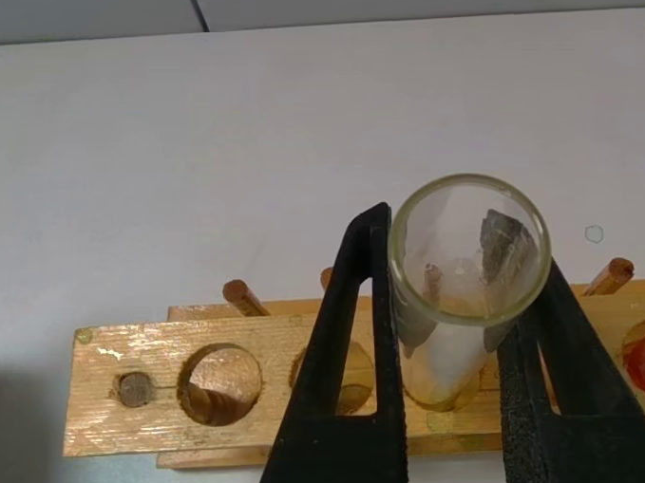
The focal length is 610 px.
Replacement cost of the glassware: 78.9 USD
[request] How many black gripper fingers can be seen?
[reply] Two fingers
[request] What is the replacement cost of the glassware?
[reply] 78.9 USD
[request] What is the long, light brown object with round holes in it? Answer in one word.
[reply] Rack
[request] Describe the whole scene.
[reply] A black two-fingered gripper is holding a clear glass tube over a wooden rack with round holes. The rack has short wooden pegs and sits on a plain pale surface. A bit of something red shows at the right edge.
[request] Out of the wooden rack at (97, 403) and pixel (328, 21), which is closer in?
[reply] wooden rack at (97, 403)
